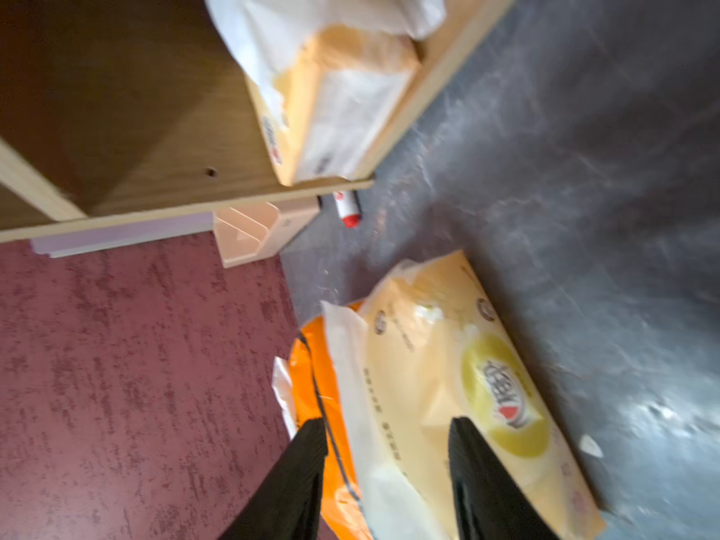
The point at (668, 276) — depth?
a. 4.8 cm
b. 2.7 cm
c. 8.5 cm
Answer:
c
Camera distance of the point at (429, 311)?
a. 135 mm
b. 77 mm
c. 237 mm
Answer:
a
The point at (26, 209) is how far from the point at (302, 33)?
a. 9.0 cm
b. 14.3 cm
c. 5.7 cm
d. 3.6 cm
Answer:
b
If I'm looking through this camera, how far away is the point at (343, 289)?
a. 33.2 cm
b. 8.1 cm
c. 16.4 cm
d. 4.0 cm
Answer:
a
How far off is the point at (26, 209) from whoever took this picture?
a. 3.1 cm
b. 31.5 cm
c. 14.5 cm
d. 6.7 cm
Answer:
c
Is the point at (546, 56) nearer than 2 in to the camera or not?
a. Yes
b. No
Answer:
b
